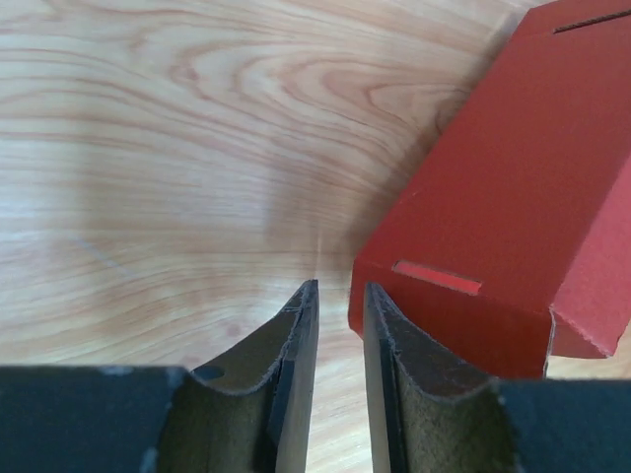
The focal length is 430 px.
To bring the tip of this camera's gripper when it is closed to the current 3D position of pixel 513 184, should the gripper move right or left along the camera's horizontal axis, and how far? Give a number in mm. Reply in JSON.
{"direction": "right", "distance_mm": 54}

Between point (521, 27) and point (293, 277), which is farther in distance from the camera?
point (521, 27)

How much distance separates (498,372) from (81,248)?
0.13m

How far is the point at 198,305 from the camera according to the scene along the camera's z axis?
0.16 metres

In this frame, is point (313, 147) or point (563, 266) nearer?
point (563, 266)

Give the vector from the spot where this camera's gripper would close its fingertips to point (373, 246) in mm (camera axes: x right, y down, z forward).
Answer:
(12, -15, 4)

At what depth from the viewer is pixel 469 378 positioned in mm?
71

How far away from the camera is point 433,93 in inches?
7.55

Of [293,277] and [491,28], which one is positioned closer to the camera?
[293,277]

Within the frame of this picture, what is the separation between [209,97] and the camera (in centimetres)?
14.6

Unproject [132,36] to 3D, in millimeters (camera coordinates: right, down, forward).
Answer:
(-55, -60, 132)

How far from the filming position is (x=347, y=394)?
0.20m

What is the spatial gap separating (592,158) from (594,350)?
55 mm

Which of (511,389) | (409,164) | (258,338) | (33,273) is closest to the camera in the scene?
(511,389)

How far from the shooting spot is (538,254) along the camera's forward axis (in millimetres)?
108

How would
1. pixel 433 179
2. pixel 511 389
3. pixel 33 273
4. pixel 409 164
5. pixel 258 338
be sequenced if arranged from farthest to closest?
pixel 409 164 > pixel 433 179 > pixel 33 273 > pixel 258 338 > pixel 511 389

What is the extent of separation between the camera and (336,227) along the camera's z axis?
7.06 inches

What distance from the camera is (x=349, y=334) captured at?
193 mm

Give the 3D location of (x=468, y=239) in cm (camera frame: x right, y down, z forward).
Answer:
(4.7, 0.1, 12.7)

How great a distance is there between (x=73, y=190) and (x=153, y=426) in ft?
0.40

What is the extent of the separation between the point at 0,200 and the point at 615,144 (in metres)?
0.17

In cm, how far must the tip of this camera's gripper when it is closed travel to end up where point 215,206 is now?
5.3

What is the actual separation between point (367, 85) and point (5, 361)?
0.514ft

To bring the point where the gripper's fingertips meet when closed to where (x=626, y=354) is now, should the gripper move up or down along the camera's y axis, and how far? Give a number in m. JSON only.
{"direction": "down", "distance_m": 0.082}

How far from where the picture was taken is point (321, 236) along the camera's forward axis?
176 mm

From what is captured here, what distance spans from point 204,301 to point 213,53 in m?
0.09

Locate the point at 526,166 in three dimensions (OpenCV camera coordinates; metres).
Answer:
(0.068, -0.023, 0.132)
